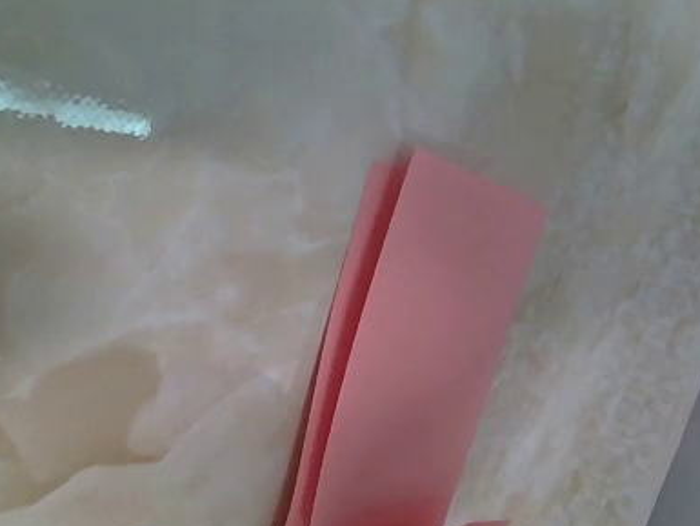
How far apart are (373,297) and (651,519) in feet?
2.192

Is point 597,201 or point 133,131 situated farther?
point 597,201

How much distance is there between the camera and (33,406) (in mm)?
112

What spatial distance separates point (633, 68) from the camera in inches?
10.19

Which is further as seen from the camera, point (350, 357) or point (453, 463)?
point (453, 463)

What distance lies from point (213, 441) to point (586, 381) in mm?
237

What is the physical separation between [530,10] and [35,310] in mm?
146

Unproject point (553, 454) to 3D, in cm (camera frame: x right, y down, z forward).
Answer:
(9.6, 9.1, 33.8)

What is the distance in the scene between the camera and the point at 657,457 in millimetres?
549

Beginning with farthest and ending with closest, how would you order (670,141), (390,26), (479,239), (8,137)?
(670,141)
(479,239)
(390,26)
(8,137)

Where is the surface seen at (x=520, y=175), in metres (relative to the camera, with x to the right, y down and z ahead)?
(0.051, -0.026, 0.219)

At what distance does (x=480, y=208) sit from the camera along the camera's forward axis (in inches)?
8.03

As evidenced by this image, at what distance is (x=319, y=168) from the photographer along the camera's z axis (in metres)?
0.147

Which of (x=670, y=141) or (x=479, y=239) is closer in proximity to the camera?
(x=479, y=239)

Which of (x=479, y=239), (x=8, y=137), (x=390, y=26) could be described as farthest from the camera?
(x=479, y=239)

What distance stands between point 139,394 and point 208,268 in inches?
1.03

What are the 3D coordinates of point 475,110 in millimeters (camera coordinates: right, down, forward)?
(32, -39, 187)

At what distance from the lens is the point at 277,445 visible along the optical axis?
16.6cm

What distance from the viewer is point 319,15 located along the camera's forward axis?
13.4 centimetres

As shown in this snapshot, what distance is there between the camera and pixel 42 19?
0.313 feet

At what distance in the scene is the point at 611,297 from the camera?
1.070 ft

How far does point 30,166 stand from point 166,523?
8.1 cm

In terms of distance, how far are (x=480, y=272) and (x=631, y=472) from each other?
1.142ft
